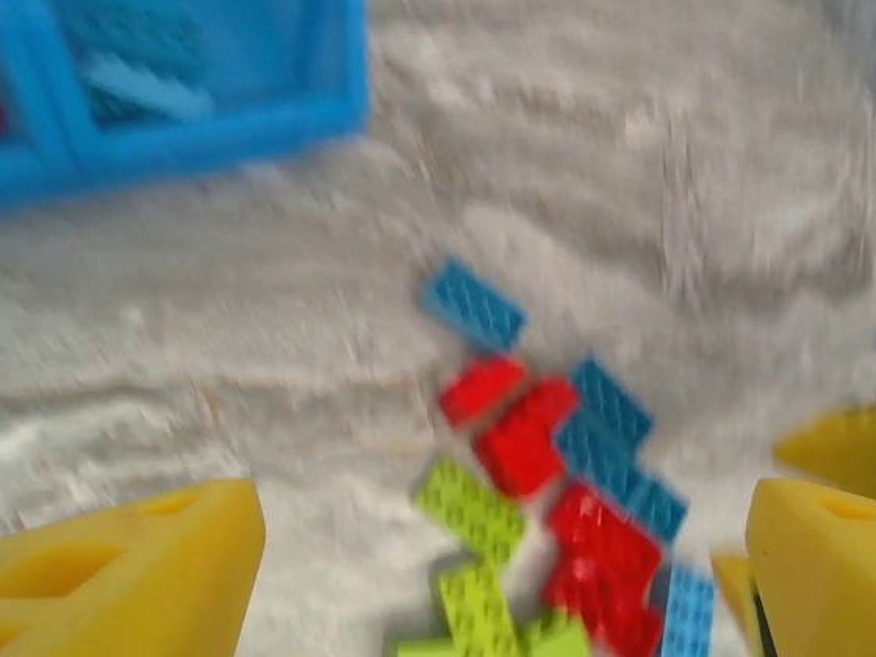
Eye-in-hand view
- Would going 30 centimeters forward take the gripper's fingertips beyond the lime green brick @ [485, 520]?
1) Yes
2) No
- 1
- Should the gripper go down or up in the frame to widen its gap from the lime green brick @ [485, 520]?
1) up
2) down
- 1
